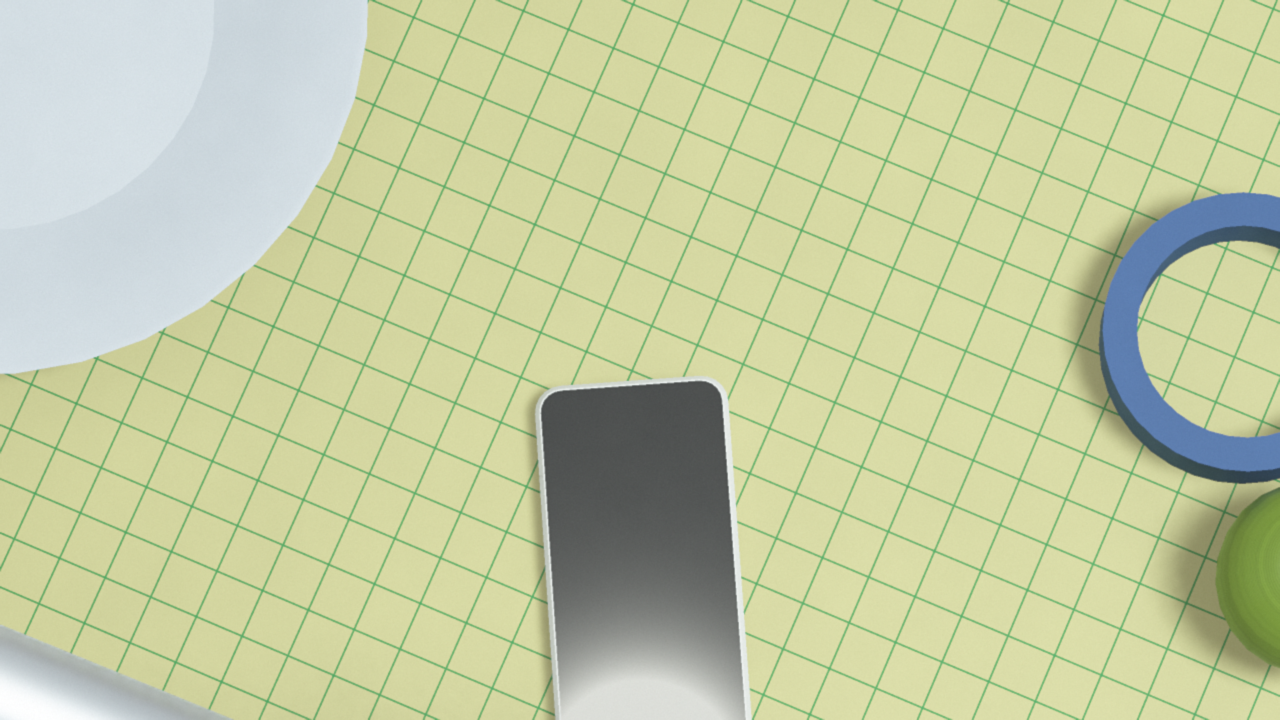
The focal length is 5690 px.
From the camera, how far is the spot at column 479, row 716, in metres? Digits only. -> 2.00
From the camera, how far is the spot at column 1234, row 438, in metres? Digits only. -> 1.99
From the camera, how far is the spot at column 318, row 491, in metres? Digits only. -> 2.02
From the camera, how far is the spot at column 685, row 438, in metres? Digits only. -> 2.01
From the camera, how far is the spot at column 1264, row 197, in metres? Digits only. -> 2.01
